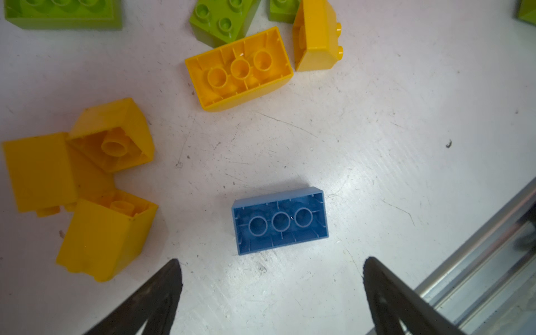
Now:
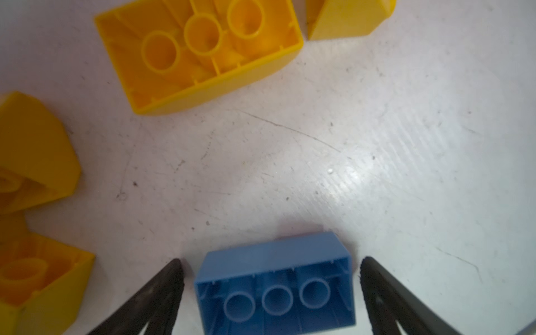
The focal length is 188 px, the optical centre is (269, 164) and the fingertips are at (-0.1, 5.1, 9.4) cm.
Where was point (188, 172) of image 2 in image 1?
[222, 149]
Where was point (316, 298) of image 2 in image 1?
[304, 221]
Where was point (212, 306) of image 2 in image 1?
[241, 226]
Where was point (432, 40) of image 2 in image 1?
[368, 72]
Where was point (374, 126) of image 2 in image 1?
[337, 121]
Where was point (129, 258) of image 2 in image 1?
[181, 208]
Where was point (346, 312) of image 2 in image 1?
[322, 228]
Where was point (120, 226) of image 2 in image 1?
[176, 185]
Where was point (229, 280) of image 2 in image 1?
[252, 208]
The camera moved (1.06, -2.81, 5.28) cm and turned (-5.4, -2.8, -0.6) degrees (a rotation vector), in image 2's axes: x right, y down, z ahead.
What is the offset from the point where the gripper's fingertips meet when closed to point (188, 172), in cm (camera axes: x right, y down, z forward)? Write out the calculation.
Same point in image 1: (222, 149)
Lens distortion: small
Corrected for the turn = (222, 149) rotated by (5.4, 2.8, 0.6) degrees = (231, 131)
Parallax in x = 231 - 188 = 43 px
Pixels from centre = 231 - 269 = -38 px
Depth = (focal length * move right - pixels from centre * move ahead) / parallax = (188 * 1.06 - (-38) * 5.28) / 43 = (199.28 - (-200.64)) / 43 = 399.92 / 43 = 9.3 cm
Right of the camera = (x - centre x) * depth / focal length = (188 - 269) * 9.3 / 188 = -4.0 cm
Down from the camera = (y - centre y) * depth / focal length = (172 - 164) * 9.3 / 188 = 0.4 cm
Offset = (right, down, depth) - fingertips = (-4.0, 0.4, 9.3) - (-0.1, 5.1, 9.4) = (-3.9, -4.7, -0.1) cm
Between the fingers? no
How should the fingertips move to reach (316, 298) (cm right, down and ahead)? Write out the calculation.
Same point in image 1: (304, 221)
Lens distortion: small
Corrected for the turn = (304, 221) rotated by (5.4, 2.8, 0.6) degrees = (312, 203)
Parallax in y = 203 - 298 = -95 px
Pixels from centre = 203 - 164 = 39 px
Depth = (focal length * move down - pixels from centre * move ahead) / parallax = (188 * (-2.81) - 39 * 5.28) / (-95) = (-528.28 - 205.92) / (-95) = -734.2 / (-95) = 7.7 cm
Right of the camera: about 1.9 cm
Down from the camera: about 5.2 cm
Offset = (right, down, depth) - fingertips = (1.9, 5.2, 7.7) - (-0.1, 5.1, 9.4) = (2.0, 0.1, -1.7) cm
Between the fingers? yes
